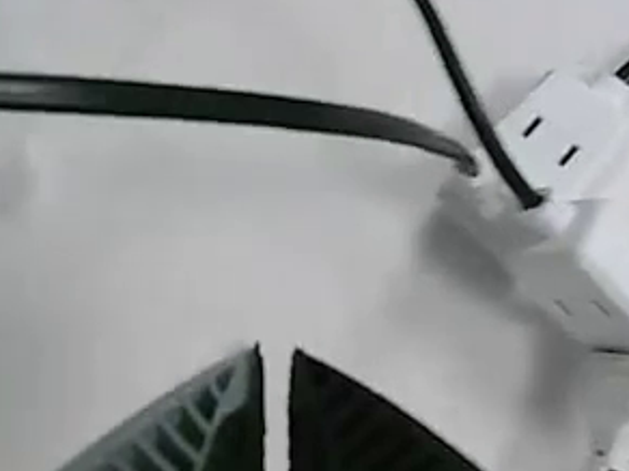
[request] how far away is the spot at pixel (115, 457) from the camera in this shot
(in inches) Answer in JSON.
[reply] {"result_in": 4.2}
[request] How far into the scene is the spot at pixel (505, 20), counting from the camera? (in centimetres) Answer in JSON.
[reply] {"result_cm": 27.9}
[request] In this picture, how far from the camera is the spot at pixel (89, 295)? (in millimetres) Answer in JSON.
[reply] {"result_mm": 293}
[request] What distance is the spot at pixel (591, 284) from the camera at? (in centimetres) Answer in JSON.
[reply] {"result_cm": 21.6}
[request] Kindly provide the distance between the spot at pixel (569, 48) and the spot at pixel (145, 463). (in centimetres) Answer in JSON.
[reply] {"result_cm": 20.6}
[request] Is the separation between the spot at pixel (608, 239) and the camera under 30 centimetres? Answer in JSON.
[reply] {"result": true}
